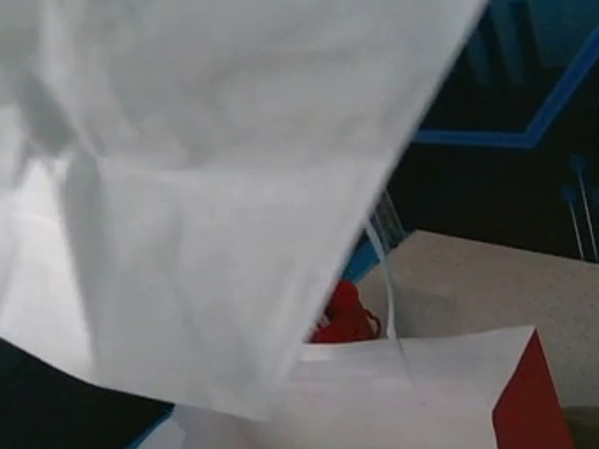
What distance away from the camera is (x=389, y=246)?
101.4 centimetres

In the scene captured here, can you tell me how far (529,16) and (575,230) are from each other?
23.8 cm

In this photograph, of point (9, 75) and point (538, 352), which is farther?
point (538, 352)

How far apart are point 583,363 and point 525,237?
220mm

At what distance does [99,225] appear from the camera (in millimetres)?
176

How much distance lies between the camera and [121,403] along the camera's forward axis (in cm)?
83.9

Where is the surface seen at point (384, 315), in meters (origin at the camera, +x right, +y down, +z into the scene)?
(0.104, 0.112, 0.838)

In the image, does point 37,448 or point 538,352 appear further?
point 37,448

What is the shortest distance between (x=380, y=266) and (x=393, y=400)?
1.819 ft

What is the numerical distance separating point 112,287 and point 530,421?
0.718 ft

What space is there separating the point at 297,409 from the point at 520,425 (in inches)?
6.24

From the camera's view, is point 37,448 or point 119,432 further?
point 119,432

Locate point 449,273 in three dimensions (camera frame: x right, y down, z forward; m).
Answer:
(0.187, 0.061, 0.857)

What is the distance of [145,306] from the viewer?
17.7 cm

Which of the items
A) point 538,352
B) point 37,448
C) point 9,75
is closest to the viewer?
point 9,75

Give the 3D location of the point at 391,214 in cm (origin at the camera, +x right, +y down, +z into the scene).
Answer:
(13.3, -1.2, 100.4)

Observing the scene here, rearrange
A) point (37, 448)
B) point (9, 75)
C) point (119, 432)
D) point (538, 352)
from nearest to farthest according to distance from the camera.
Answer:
point (9, 75)
point (538, 352)
point (37, 448)
point (119, 432)

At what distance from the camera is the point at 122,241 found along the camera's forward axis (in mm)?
176

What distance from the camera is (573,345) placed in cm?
66.3

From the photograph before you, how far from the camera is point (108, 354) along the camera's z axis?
179 millimetres

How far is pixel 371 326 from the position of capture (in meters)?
0.704

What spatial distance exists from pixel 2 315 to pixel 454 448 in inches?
10.92

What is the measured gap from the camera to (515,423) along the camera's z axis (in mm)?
296
